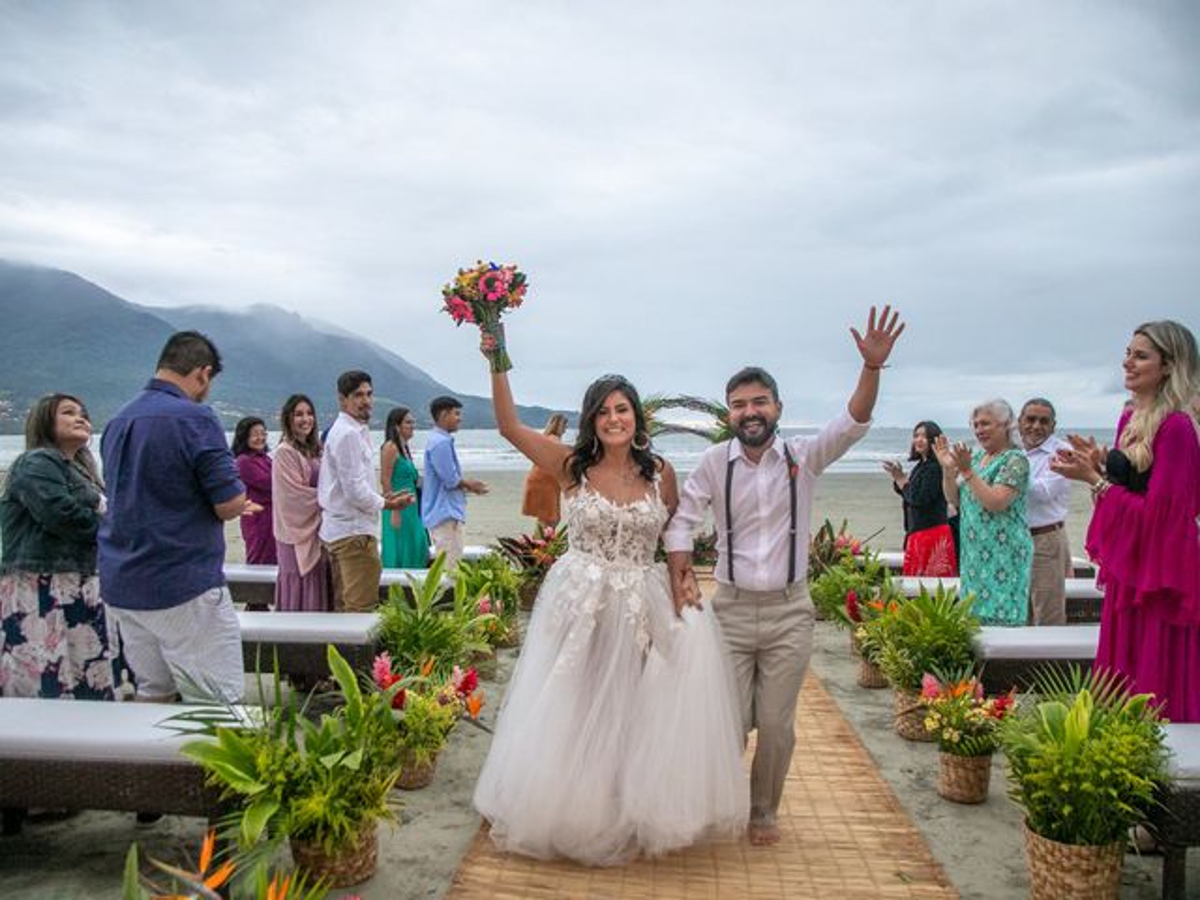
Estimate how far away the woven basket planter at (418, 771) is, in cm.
461.3
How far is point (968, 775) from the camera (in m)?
4.441
